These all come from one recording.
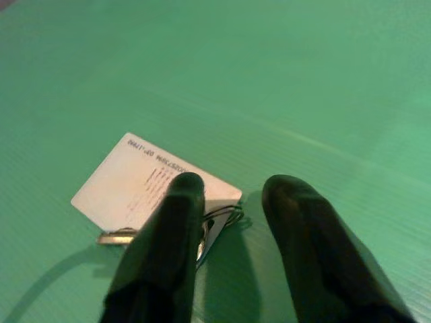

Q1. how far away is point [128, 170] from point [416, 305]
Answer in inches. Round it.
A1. Close to 6 inches.

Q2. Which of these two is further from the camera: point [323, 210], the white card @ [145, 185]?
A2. My answer is the white card @ [145, 185].

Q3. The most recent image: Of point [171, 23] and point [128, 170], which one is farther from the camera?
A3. It's point [171, 23].

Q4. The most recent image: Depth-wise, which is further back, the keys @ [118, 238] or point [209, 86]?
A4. Probably point [209, 86].

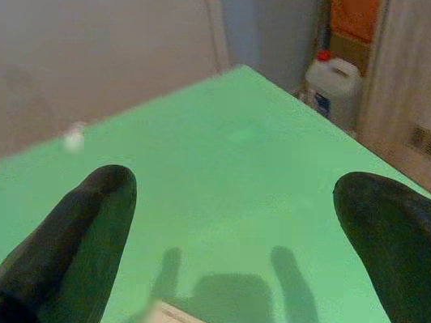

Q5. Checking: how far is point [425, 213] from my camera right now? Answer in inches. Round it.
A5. Approximately 3 inches.

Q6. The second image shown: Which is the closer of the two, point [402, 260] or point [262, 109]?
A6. It looks like point [402, 260] is nearer.

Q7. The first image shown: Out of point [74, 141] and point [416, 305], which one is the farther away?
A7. That's point [74, 141].

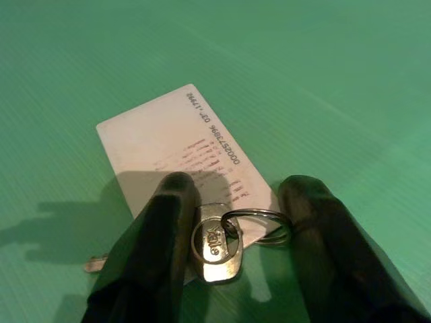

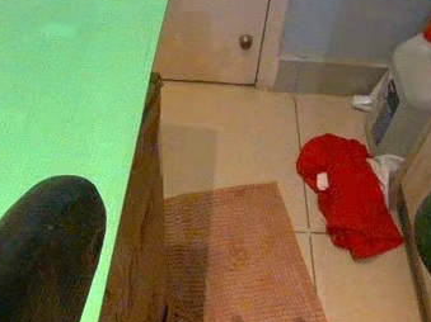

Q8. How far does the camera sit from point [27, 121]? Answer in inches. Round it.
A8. I'd say 13 inches.

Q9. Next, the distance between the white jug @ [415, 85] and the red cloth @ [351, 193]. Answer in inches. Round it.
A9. About 9 inches, straight-line.

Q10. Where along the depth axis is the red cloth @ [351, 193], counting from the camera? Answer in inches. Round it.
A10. Around 37 inches.

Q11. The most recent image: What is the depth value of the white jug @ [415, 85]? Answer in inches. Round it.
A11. Its depth is about 34 inches.

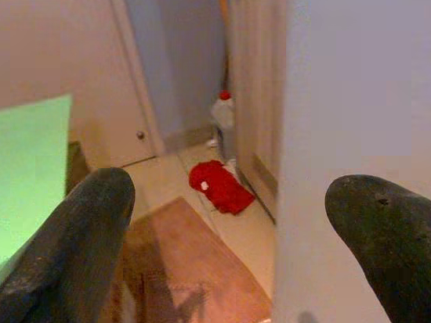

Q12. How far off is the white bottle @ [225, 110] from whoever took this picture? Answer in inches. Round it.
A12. Roughly 43 inches from the viewpoint.

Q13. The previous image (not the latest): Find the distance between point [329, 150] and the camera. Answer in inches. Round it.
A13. It's about 39 inches away.

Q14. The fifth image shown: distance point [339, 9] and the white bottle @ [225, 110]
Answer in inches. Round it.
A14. About 34 inches.

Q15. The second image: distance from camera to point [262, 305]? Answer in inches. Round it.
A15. About 9 inches.

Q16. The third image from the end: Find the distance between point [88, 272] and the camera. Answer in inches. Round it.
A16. Looks like 4 inches.

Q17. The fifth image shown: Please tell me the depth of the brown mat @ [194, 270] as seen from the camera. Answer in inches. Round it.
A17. Close to 36 inches.

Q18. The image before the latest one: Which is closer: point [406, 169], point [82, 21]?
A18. Point [82, 21] is closest.

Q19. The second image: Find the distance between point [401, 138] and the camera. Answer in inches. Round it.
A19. Roughly 31 inches.

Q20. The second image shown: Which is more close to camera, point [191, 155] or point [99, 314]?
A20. It looks like point [99, 314] is nearer.

